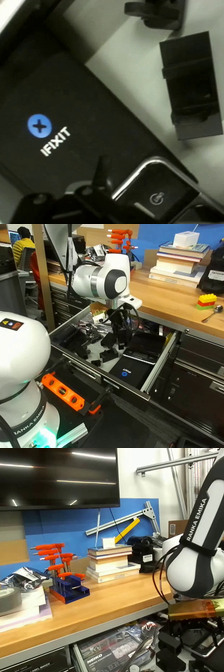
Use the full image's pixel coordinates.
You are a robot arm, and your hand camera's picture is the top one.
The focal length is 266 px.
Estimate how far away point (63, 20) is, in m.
0.228
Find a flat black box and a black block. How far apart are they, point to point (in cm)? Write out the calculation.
Flat black box: at (56, 105), depth ≈ 21.8 cm
Black block: at (192, 87), depth ≈ 19.3 cm
Difference across the image ≈ 10.7 cm
Depth difference = 21.8 - 19.3 = 2.5 cm
Total distance = √(difference across the image² + depth difference²) = √(10.7² + 2.5²) = 11.0 cm
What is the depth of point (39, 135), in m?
0.227
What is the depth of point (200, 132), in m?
0.201
